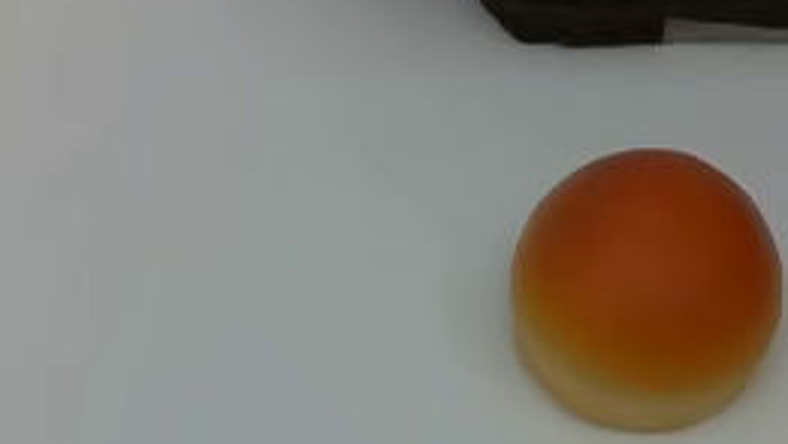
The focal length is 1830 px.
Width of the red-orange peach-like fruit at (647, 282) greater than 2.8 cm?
Yes

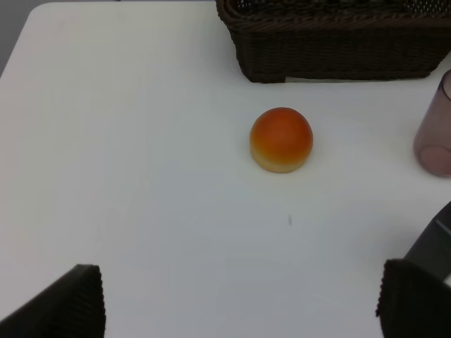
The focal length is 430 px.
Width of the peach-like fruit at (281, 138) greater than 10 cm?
No

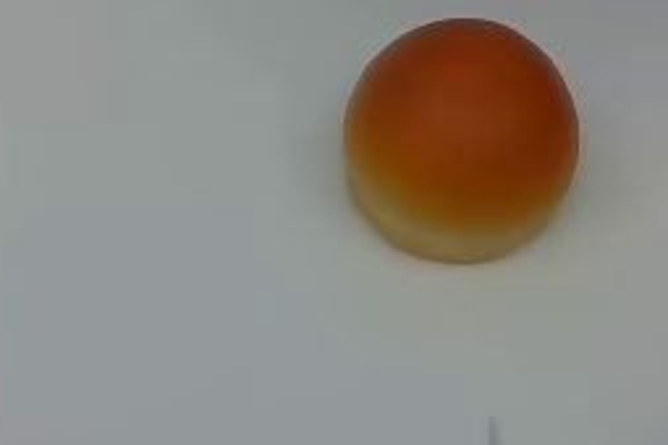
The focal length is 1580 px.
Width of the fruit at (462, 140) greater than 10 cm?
No

